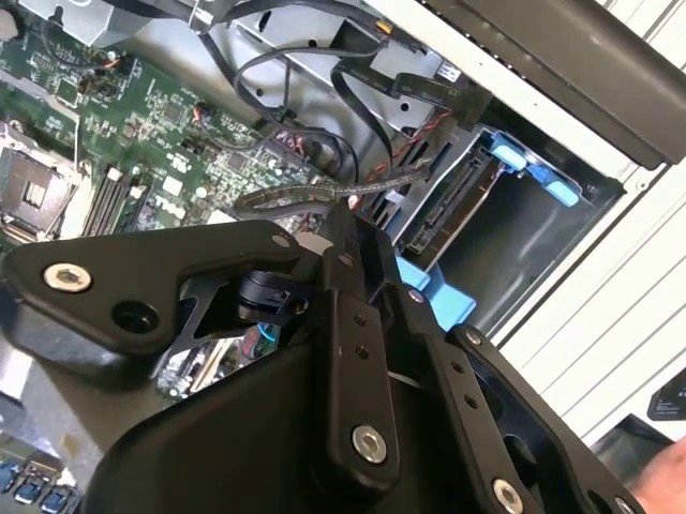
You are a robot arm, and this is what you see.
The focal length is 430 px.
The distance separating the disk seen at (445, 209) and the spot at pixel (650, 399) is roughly 544 mm.
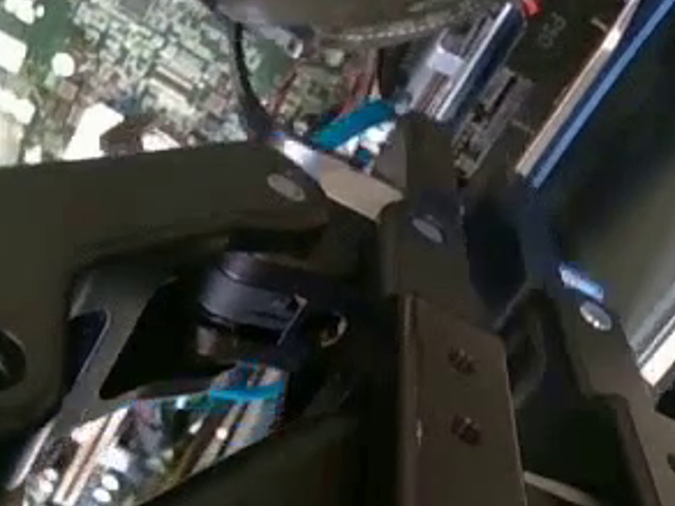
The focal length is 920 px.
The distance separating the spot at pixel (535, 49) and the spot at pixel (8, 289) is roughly 134 mm.
